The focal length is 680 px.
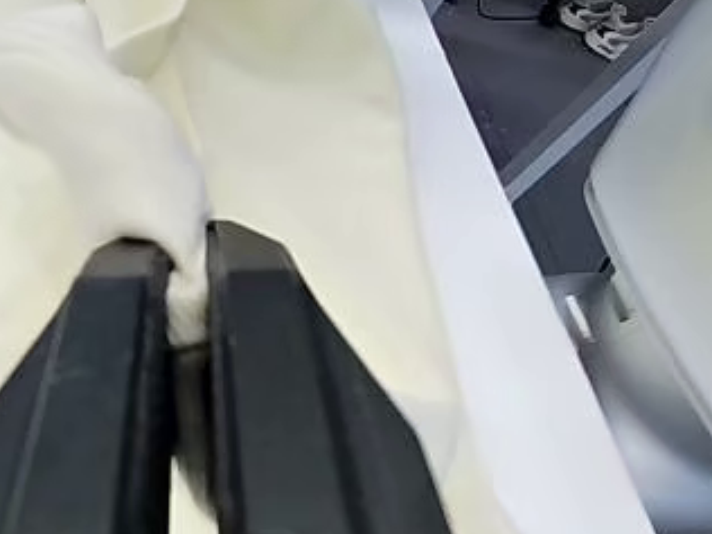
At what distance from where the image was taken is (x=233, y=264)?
0.241 ft

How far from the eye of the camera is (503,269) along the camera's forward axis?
0.959ft

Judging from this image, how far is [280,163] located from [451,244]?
3.12 inches

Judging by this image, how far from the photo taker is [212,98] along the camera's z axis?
0.26 metres

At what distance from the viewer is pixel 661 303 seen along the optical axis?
0.28 metres

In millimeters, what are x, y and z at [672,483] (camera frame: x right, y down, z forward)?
(119, 82, 290)

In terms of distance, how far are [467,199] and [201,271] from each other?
0.24 m

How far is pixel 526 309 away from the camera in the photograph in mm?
283

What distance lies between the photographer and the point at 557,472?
0.784 feet

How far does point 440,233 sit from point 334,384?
22.7 cm

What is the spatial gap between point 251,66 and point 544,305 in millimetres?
155

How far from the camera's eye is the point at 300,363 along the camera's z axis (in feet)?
0.21

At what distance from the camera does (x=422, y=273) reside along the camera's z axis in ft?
0.85

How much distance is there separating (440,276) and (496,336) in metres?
0.03

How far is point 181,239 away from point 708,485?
0.27 metres

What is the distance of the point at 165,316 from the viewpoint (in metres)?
0.07

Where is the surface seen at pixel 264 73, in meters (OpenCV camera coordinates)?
(-0.039, -0.083, 0.285)

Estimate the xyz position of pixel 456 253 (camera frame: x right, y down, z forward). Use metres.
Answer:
(0.039, -0.006, 0.285)
